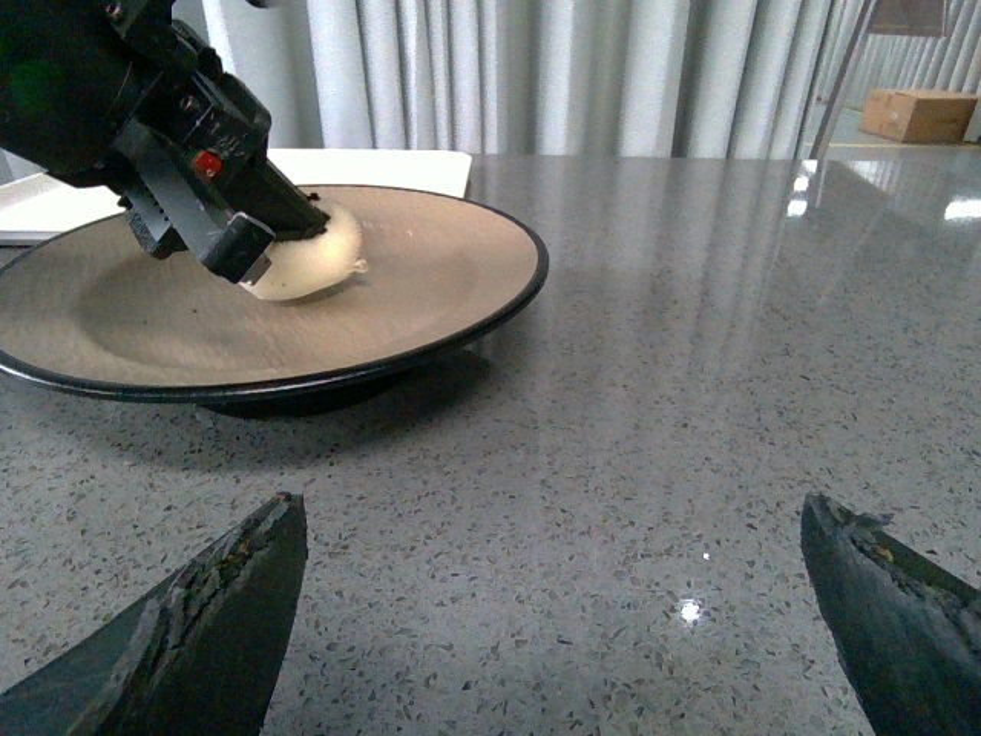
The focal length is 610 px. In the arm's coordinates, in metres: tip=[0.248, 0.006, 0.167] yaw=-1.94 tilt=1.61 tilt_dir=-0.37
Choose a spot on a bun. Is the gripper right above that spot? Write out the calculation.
Bun: at (314, 261)
Spot straight below the gripper: below the image
Error right in the image ~ -0.088 m
Error up in the image ~ 0.189 m
Image right, in the arm's axes = (cos(yaw), sin(yaw)) = (cos(-1.94), sin(-1.94)) = (-0.361, -0.933)
Image up, in the arm's axes = (-sin(yaw), cos(yaw)) = (0.933, -0.361)
Move = error right * image right + error up * image up = -0.088 * (-0.361, -0.933) + 0.189 * (0.933, -0.361) = (0.208, 0.014) m
Goal = tip + move = (0.248, 0.006) + (0.208, 0.014) = (0.456, 0.020) m
Length of the move = sqrt(0.208**2 + 0.014**2) = 0.208 m
Lined up (within 0.02 m)? 0.208 >= 0.02, so no
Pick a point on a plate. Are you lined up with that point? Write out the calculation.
Plate: at (446, 247)
Spot straight below the gripper: below the image
Error right in the image ~ -0.031 m
Error up in the image ~ 0.233 m
Image right, in the arm's axes = (cos(yaw), sin(yaw)) = (cos(-1.94), sin(-1.94)) = (-0.361, -0.933)
Image up, in the arm's axes = (-sin(yaw), cos(yaw)) = (0.933, -0.361)
Move = error right * image right + error up * image up = -0.031 * (-0.361, -0.933) + 0.233 * (0.933, -0.361) = (0.229, -0.055) m
Goal = tip + move = (0.248, 0.006) + (0.229, -0.055) = (0.477, -0.049) m
Length of the move = sqrt(0.229**2 + (-0.055)**2) = 0.236 m
Lined up (within 0.02 m)? 0.236 >= 0.02, so no
